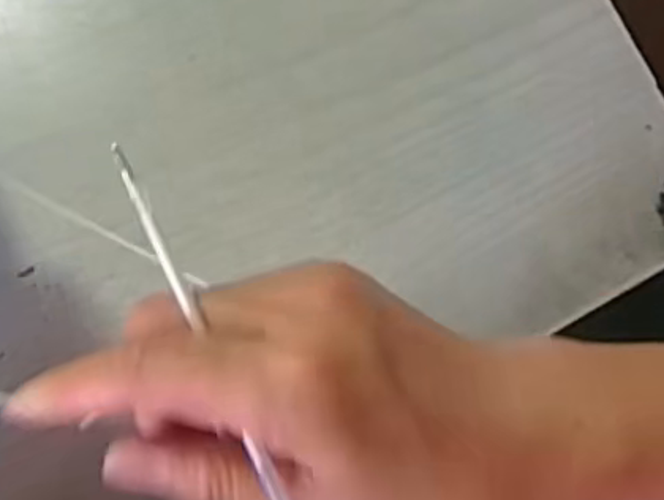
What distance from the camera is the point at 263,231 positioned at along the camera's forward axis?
37.1cm

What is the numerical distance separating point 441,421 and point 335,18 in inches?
8.44

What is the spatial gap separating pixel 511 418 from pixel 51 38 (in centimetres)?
25.0

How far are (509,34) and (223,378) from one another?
0.766 ft

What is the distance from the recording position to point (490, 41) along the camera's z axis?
0.388 meters

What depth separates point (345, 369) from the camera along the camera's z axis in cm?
22.2

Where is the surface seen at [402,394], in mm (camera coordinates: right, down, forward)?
(18, 38, 230)

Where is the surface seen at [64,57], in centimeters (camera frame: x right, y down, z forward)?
(-10.9, -7.8, 37.7)

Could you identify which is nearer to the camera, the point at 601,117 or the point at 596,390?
the point at 596,390

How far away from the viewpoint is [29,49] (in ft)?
1.233

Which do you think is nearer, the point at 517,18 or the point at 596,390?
the point at 596,390

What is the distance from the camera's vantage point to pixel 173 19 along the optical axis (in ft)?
1.273

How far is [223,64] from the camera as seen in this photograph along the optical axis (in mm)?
387

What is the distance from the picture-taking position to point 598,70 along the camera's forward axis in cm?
39.5

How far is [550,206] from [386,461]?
0.191 metres

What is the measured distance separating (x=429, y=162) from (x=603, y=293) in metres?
0.094

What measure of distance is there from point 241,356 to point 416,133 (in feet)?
0.593

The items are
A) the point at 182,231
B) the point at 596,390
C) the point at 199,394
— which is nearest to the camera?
the point at 199,394

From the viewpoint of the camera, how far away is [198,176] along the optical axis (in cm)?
37.5

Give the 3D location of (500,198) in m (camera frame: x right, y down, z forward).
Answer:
(0.073, -0.022, 0.381)

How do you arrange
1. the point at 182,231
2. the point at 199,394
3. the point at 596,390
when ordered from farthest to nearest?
1. the point at 182,231
2. the point at 596,390
3. the point at 199,394

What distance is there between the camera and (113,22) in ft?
1.258
